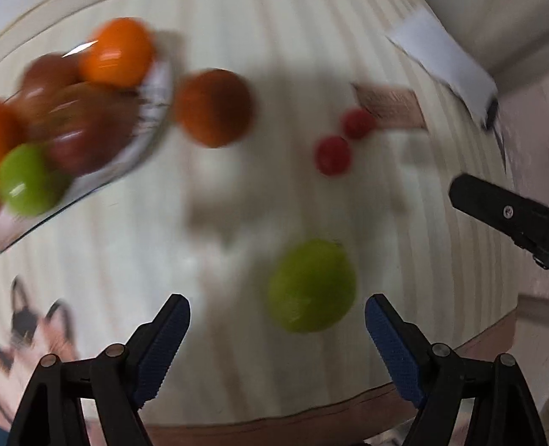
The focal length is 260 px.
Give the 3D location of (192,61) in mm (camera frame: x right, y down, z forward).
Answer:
(-72, -142, 189)

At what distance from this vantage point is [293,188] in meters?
0.192

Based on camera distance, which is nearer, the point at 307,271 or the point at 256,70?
the point at 307,271

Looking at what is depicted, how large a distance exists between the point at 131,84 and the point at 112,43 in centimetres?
3.8

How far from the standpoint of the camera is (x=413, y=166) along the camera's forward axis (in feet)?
0.680

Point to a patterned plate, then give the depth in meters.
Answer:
[147,124], 0.159 meters

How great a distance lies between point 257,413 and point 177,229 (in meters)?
0.165

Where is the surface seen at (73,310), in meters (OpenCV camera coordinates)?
(-0.172, 0.074, 0.162)

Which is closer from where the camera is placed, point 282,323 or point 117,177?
point 282,323

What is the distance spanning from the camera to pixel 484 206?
0.269 ft

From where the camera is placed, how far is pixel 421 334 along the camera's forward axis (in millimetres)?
77

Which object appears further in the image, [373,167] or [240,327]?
[373,167]

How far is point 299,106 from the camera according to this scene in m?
0.197

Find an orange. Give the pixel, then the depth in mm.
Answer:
(213, 108), 141 mm

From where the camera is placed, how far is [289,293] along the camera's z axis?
0.477 ft

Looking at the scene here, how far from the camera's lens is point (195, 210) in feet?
0.596

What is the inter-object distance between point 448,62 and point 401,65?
0.073m

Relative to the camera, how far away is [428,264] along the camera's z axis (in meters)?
0.203

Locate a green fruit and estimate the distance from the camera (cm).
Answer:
(312, 284), 14.2 cm

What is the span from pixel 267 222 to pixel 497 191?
5.82 inches
